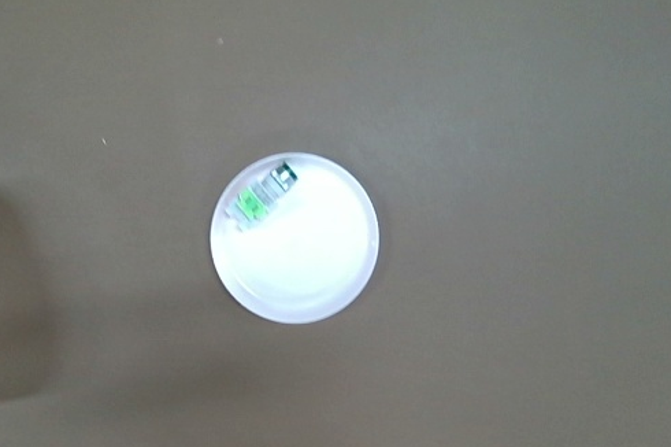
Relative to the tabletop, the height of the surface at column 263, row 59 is 0.0 centimetres.
